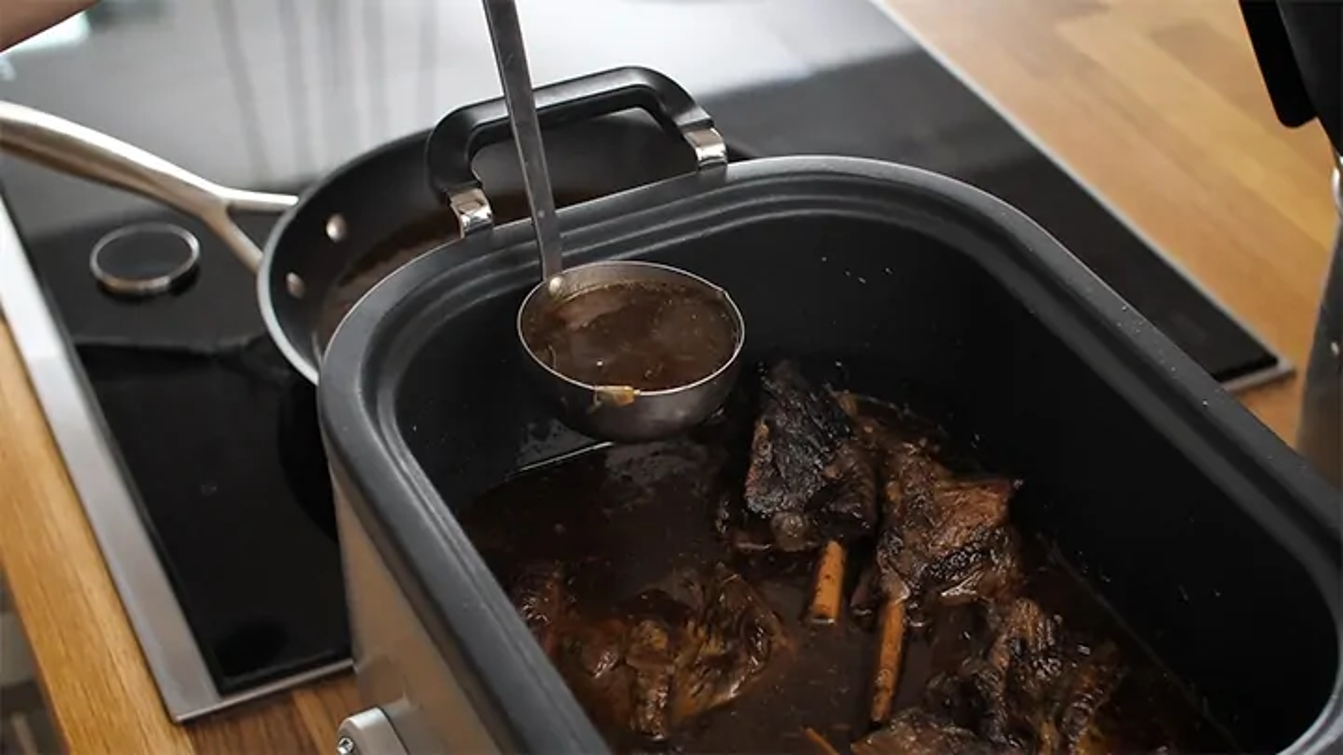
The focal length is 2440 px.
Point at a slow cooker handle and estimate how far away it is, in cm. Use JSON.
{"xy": [560, 112], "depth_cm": 112.0}
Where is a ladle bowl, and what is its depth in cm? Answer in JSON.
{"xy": [627, 399], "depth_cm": 107.5}
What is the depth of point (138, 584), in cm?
118.8
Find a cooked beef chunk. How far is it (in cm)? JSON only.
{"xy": [655, 649], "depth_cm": 106.8}
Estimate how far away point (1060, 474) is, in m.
1.093
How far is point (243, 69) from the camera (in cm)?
163.7
